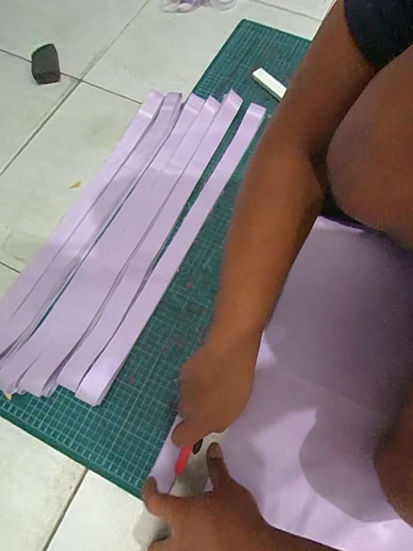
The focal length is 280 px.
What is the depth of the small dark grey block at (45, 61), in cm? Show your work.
Edge pixels: (46, 44), (46, 84)
True span ≈ 8.4 cm
Span in pixels = 84 − 44 = 40 px
Depth = focal length × true span ÷ span in pixels = 280 × 8.4 ÷ 40 = 58.8 cm
